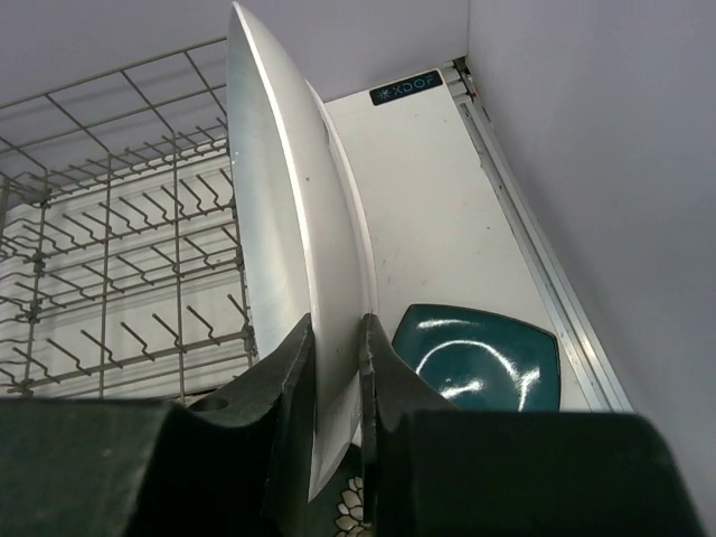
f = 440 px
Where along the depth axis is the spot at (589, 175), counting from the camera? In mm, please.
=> 434
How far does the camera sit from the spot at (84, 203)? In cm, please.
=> 69.2
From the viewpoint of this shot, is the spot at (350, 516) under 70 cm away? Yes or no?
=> yes
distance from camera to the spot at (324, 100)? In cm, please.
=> 69.2
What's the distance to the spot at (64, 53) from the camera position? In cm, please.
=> 53.1
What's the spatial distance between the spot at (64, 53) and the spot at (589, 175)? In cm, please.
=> 62.3
